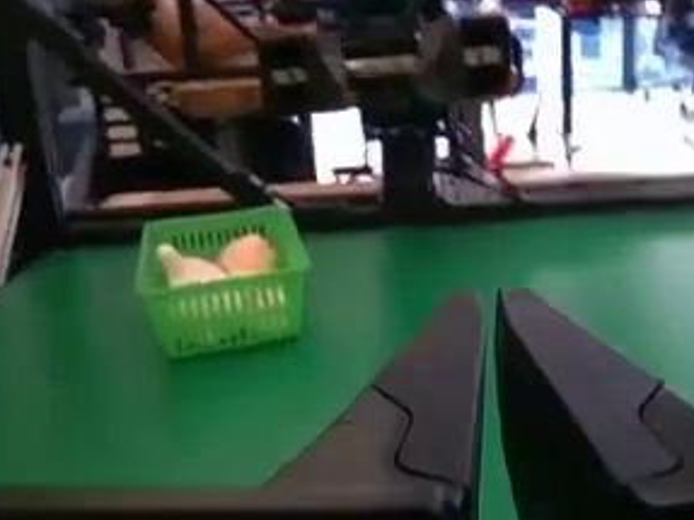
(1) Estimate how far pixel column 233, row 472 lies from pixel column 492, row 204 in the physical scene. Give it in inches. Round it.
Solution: Approximately 16 in.
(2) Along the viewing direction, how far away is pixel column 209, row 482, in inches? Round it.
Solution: Approximately 16 in.
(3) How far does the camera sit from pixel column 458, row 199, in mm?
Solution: Approximately 750 mm.
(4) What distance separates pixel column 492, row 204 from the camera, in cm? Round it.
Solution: Approximately 74 cm.
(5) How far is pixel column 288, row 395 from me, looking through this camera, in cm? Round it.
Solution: Approximately 47 cm.
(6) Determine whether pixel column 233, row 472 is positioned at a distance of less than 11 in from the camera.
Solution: No.
